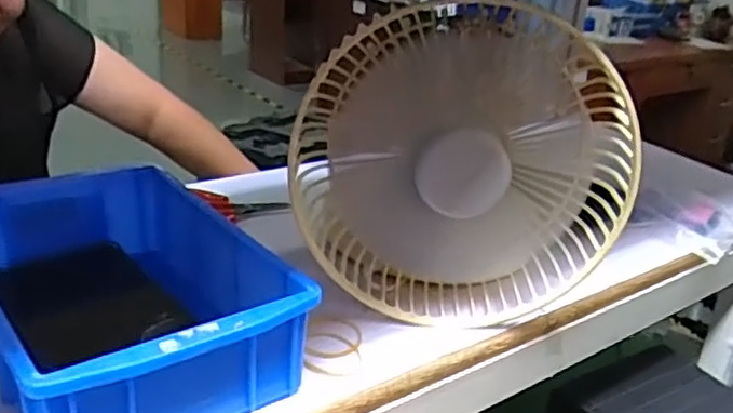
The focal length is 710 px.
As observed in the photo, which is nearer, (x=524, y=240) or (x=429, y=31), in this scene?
(x=429, y=31)

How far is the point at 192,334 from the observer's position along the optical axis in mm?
311

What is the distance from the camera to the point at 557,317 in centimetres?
47.0

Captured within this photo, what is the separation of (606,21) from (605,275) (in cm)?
238.9

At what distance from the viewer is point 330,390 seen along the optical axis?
0.378m

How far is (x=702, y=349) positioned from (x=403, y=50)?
52.4 centimetres

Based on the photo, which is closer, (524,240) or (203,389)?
(203,389)

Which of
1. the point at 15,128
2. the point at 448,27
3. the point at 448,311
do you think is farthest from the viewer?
the point at 15,128

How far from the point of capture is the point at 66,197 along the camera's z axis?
45.6 centimetres

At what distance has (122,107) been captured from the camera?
3.370 feet

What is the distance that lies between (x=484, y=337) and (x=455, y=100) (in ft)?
0.482

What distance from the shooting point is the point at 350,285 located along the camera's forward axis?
1.425 feet

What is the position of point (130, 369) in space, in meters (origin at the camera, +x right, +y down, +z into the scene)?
(-0.094, 0.065, 0.295)

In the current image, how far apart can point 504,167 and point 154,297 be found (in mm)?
211

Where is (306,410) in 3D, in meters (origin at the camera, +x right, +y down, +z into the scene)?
(-0.031, 0.104, 0.366)

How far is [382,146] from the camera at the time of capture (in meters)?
0.420

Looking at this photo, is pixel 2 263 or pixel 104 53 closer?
pixel 2 263

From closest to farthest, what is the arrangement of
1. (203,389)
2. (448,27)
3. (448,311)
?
(203,389) → (448,27) → (448,311)

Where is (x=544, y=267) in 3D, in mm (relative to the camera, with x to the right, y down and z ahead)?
(118, 40, 463)

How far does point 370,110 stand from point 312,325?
13.2 cm

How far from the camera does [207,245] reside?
431 mm

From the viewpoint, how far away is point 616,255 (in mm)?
597

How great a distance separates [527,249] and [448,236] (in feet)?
0.178
